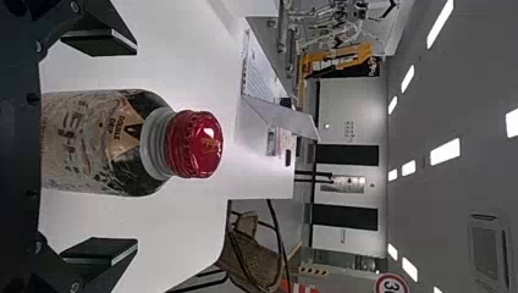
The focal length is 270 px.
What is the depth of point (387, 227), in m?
8.08
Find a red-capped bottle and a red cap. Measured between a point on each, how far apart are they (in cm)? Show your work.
Red-capped bottle: pixel (121, 143), depth ≈ 13.3 cm
Red cap: pixel (194, 133), depth ≈ 13.5 cm
Gap in the image plane ≈ 3.7 cm
Depth gap = 13.5 - 13.3 = 0.2 cm
Total distance = √(gap in the image plane² + depth gap²) = √(3.7² + 0.2²) = 3.7 cm
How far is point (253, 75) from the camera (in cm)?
93.5
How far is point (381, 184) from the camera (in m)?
8.21
